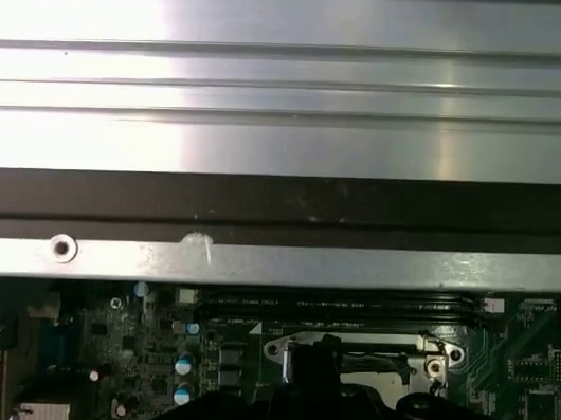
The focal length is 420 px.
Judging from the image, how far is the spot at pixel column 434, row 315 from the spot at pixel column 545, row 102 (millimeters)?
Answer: 138 mm.
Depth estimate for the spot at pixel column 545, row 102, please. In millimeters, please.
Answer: 235 mm.
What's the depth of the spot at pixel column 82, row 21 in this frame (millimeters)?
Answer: 241 mm.
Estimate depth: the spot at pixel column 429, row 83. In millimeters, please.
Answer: 238 mm.
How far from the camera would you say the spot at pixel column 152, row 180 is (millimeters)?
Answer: 71 mm.
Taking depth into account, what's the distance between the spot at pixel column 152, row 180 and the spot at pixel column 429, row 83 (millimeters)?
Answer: 210 mm.
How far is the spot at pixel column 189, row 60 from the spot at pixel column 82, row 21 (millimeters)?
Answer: 68 mm.
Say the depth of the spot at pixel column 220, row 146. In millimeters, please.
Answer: 235 mm.
